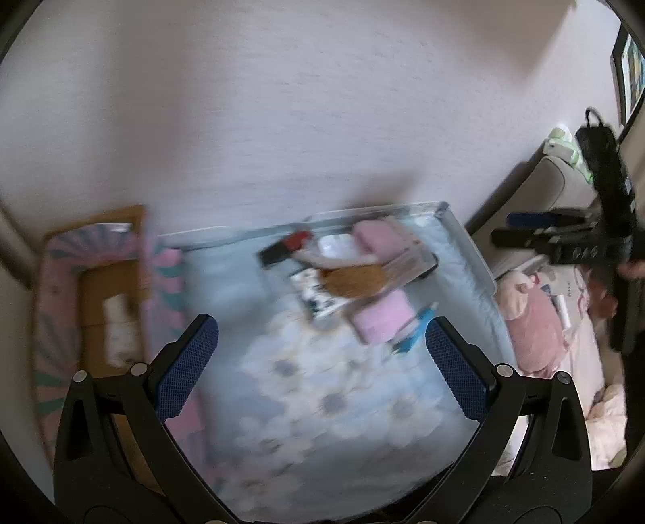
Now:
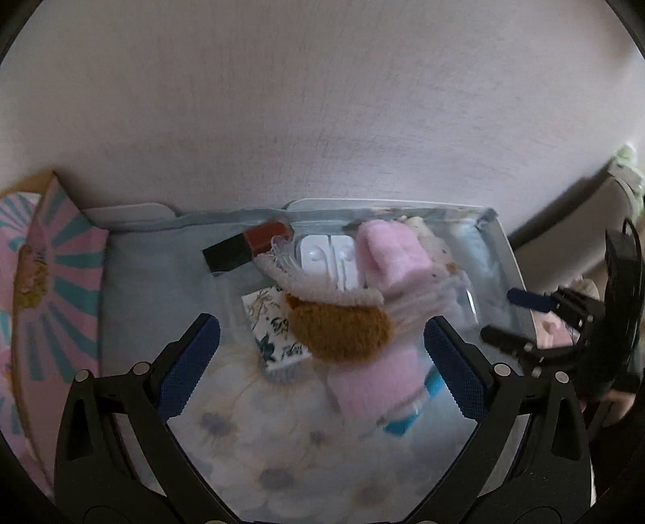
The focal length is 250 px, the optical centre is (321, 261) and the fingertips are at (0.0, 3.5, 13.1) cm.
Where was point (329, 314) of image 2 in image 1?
[347, 273]
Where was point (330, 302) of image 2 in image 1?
[347, 265]
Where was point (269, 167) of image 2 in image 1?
[293, 196]
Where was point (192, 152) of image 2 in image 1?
[239, 191]
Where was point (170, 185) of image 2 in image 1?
[229, 214]
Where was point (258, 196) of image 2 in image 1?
[287, 214]
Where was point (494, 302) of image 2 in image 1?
[456, 265]
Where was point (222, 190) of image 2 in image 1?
[262, 213]
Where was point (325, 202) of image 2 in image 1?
[331, 214]
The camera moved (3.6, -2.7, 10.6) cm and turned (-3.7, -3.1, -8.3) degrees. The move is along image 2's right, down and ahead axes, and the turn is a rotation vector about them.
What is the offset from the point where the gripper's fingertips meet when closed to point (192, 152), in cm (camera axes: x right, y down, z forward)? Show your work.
In image 1: (239, 191)
Lens distortion: too large to triangulate
Depth by eye ~ 14.3 cm
Right of the camera ~ -8.8 cm
Down from the camera ~ -7.5 cm
Offset = (right, down, depth) - fingertips = (-8.8, -7.5, 14.3) - (0.0, 3.5, 13.1) = (-8.8, -11.0, 1.2) cm
Between the fingers? no
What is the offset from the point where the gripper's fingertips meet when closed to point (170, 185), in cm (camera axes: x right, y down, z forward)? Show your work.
In image 1: (229, 214)
Lens distortion: too large to triangulate
Depth by eye ~ 16.1 cm
Right of the camera ~ -11.6 cm
Down from the camera ~ -5.8 cm
Offset = (right, down, depth) - fingertips = (-11.6, -5.8, 16.1) - (0.0, 3.5, 13.1) = (-11.6, -9.3, 3.0) cm
Between the fingers? no
